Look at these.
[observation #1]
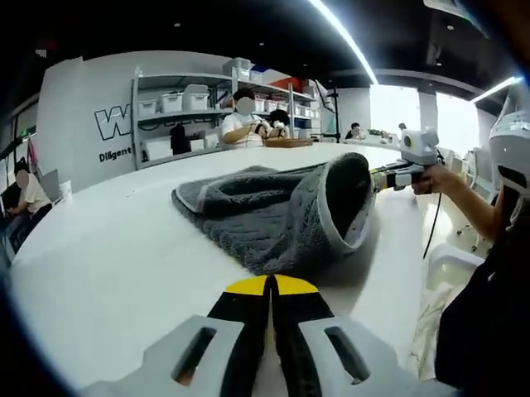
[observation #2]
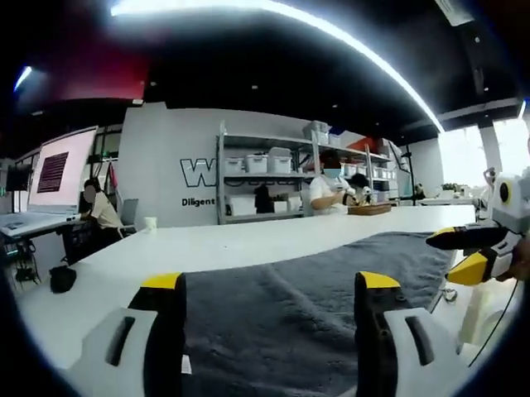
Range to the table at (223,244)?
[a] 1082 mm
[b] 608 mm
[b] 608 mm
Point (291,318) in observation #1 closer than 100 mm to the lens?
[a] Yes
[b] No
[a] Yes
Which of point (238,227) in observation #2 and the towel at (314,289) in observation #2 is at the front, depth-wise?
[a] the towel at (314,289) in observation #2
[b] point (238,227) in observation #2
[a] the towel at (314,289) in observation #2
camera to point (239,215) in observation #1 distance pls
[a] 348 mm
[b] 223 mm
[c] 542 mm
[b] 223 mm
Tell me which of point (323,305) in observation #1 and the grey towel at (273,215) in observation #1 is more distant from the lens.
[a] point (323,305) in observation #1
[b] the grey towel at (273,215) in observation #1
[b] the grey towel at (273,215) in observation #1
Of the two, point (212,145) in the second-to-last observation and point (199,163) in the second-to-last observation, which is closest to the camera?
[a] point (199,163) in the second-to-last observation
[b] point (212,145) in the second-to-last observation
[a] point (199,163) in the second-to-last observation
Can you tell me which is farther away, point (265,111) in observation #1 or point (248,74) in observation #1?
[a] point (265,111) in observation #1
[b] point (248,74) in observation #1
[a] point (265,111) in observation #1
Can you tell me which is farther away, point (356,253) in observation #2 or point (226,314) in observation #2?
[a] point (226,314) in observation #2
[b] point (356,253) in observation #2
[b] point (356,253) in observation #2
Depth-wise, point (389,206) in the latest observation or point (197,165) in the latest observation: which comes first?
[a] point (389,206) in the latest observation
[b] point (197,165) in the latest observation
[a] point (389,206) in the latest observation
